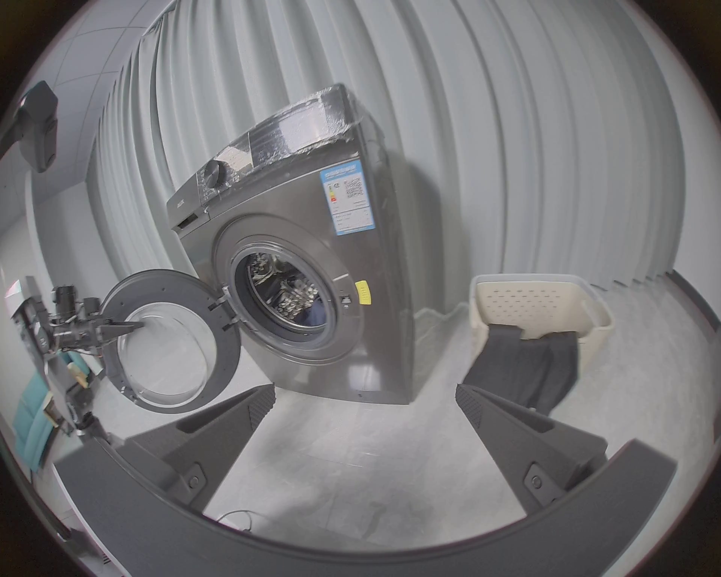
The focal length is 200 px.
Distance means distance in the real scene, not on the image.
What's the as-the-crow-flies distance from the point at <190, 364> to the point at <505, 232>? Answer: 1279 mm
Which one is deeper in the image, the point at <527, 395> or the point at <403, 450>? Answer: the point at <403, 450>
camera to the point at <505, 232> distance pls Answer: 725 mm
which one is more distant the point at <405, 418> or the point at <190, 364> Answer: the point at <405, 418>
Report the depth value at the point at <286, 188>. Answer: 305 mm
